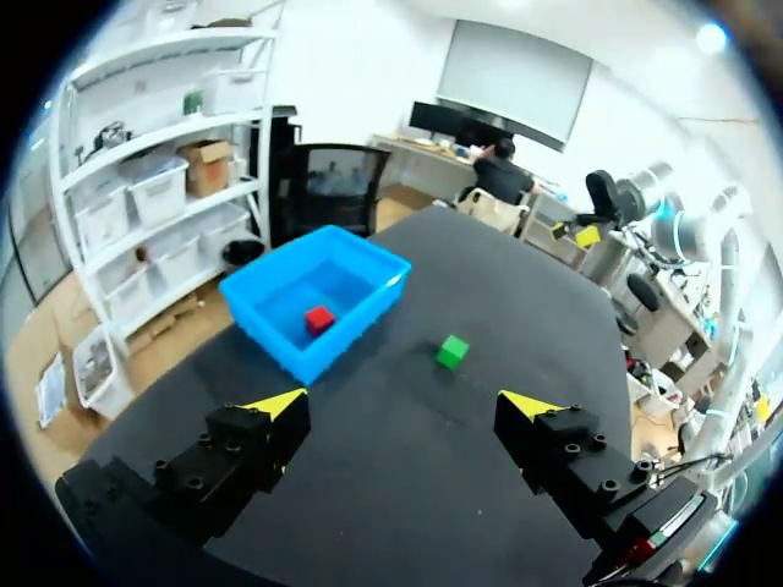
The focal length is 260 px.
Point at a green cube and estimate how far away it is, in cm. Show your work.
Location: (453, 354)
Edges: (442, 366), (460, 339)
Size in the image = sqrt((460 - 442)^2 + (366 - 339)^2) = 32 px
Real size: about 4.4 cm
Distance from the camera = focal length * real size / size in the image = 260 * 4.4 / 32 = 35.8 cm
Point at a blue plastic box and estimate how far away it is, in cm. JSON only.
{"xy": [263, 325], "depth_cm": 24.5}
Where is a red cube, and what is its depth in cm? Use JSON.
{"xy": [319, 319], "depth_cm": 32.1}
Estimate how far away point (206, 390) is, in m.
0.227
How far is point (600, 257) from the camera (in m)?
2.324
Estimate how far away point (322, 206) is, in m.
1.137
